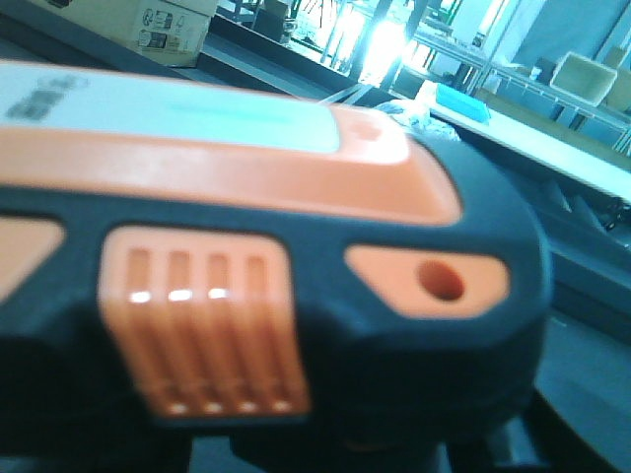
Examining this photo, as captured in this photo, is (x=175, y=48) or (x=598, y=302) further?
(x=175, y=48)

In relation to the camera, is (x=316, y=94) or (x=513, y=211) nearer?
(x=513, y=211)

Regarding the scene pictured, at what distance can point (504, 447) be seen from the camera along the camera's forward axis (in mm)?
87

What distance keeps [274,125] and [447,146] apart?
0.03m

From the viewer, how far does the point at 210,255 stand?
5.7 centimetres

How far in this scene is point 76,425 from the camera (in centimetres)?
6.1

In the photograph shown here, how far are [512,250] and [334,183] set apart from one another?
0.082ft

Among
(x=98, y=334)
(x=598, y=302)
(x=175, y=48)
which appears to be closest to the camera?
(x=98, y=334)

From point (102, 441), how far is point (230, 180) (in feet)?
0.12

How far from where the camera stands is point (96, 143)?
67 mm

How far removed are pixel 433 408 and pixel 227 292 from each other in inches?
1.15

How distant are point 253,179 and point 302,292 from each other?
0.060 ft

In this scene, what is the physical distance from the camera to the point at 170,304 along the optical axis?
5.4cm

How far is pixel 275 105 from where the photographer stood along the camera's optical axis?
0.09 meters

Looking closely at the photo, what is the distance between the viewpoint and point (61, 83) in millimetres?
80

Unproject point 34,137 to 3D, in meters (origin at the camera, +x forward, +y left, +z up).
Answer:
(0.065, 0.037, 0.011)

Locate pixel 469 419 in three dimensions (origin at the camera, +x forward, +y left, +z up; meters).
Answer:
(0.063, -0.020, -0.025)

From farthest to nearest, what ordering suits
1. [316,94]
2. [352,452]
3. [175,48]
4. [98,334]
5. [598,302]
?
[316,94] → [175,48] → [598,302] → [352,452] → [98,334]

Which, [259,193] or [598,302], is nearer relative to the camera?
[259,193]

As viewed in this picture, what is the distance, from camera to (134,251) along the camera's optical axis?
2.20 inches

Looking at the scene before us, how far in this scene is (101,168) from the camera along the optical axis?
6.3cm

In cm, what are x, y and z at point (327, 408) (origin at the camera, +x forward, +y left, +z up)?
(6.3, -0.2, -2.4)

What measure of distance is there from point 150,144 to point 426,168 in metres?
0.04
